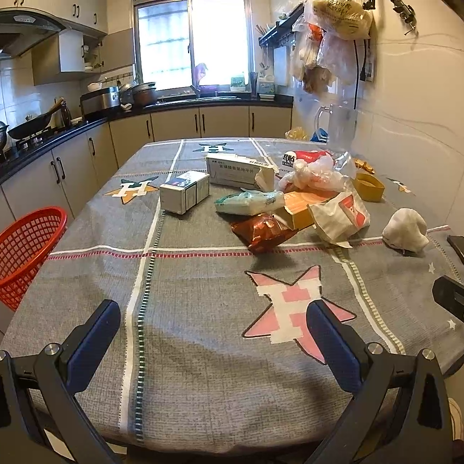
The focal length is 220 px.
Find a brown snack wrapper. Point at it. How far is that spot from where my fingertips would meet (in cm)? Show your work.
Where the fingertips would meet: pixel (213, 294), depth ~ 13.1 cm
Brown snack wrapper: pixel (260, 230), depth ~ 20.0 cm
Ahead = object depth - fingertip depth = 20.0 - 13.1 = 6.9 cm
Right of the fingertips ~ 4.3 cm
Down from the fingertips ~ -4.1 cm
Distance = sqrt(ahead**2 + right**2 + down**2) = sqrt(6.9**2 + 4.3**2 + (-4.1)**2) = 9.1 cm
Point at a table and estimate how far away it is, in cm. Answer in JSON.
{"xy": [201, 293], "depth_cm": 18.6}
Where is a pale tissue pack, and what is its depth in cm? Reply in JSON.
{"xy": [249, 202], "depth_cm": 22.7}
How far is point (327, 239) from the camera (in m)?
0.217
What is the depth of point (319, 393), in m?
0.105
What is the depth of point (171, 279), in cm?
19.9
